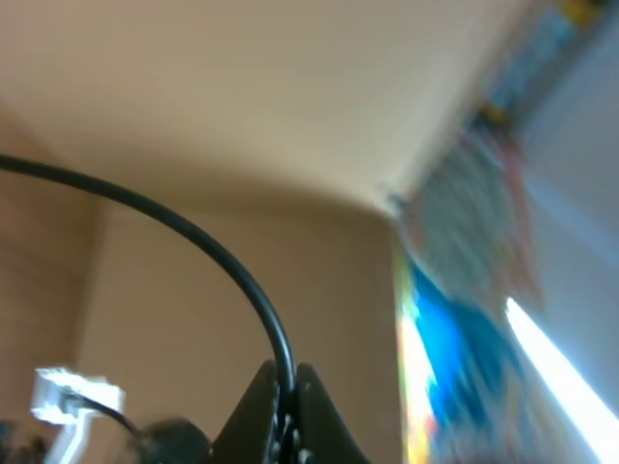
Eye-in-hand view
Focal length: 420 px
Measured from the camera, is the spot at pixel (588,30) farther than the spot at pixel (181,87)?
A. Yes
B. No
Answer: A.
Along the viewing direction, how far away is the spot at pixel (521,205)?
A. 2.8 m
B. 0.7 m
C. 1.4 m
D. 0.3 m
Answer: A.
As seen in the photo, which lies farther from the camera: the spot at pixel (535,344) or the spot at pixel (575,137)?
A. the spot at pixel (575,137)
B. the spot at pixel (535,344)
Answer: A.
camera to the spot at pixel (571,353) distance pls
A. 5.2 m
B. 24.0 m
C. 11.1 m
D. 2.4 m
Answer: D.
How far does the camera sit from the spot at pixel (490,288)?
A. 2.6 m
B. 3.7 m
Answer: A.
